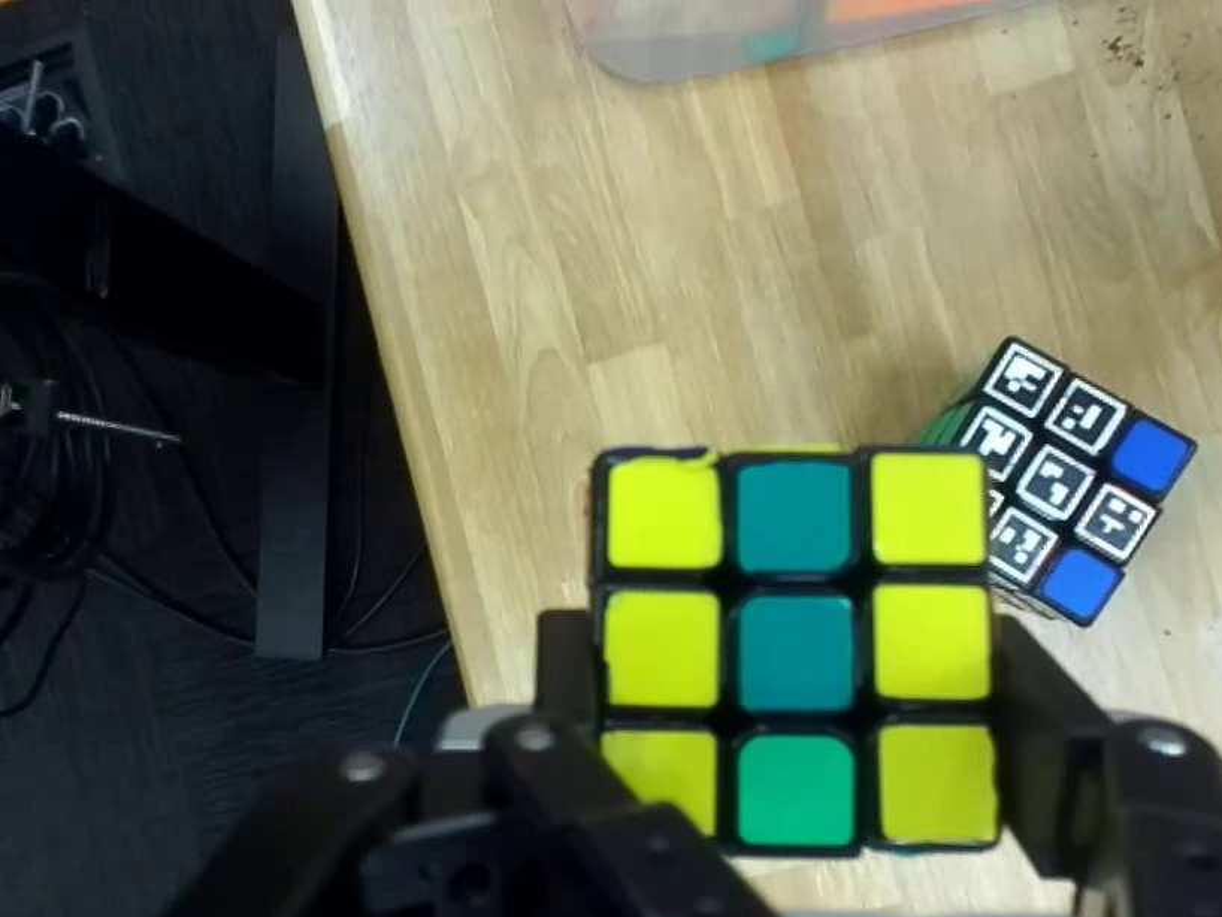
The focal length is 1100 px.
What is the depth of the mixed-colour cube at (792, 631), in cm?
15.3
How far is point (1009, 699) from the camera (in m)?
0.148
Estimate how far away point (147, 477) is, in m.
1.113
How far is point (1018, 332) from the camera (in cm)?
34.0
